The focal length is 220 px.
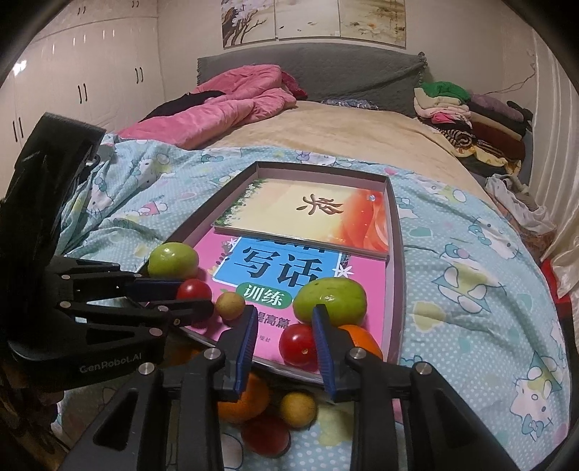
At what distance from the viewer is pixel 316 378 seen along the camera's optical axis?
0.11 meters

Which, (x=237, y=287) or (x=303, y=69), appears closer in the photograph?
(x=237, y=287)

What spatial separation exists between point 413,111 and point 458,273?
1876 millimetres

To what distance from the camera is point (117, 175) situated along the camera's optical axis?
33.4cm

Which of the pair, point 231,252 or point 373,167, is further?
point 373,167

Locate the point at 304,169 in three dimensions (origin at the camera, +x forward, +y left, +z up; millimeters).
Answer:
(343, -29, 137)

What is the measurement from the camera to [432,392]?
2.03 inches

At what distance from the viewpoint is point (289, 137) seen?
57.0cm

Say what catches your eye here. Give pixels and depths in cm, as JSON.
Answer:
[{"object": "orange", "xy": [362, 338], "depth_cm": 11.6}, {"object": "yellow fruit", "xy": [298, 409], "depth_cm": 11.3}, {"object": "Hello Kitty quilt", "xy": [470, 275], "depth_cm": 17.2}, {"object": "pink duvet", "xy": [224, 105], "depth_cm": 69.2}]

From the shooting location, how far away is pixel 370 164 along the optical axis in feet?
1.31

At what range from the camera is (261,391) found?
11.5 centimetres

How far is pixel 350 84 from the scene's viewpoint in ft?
4.54

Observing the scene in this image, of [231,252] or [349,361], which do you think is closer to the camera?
[349,361]

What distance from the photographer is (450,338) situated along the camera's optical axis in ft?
0.48

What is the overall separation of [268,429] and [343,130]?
0.81 metres

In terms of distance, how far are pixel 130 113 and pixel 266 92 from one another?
1.70m

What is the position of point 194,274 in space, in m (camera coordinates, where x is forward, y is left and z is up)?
(0.196, 0.087, -0.019)

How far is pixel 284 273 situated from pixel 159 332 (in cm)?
13.3
